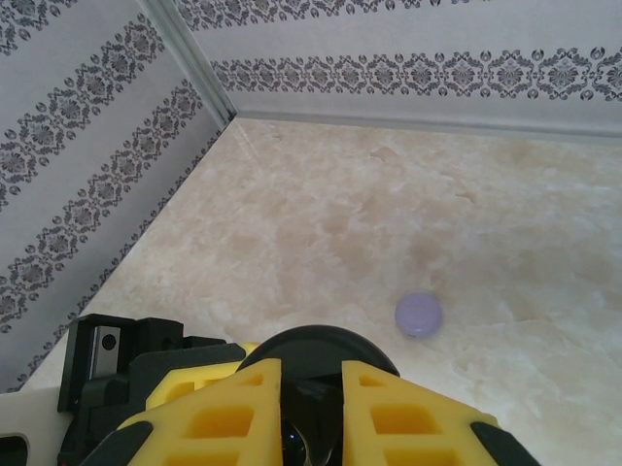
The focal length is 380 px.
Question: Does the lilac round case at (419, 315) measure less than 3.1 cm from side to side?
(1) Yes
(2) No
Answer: 2

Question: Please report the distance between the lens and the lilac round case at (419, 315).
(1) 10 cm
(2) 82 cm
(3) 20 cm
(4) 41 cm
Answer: 4

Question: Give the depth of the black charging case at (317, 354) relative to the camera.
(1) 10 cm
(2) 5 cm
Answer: 1

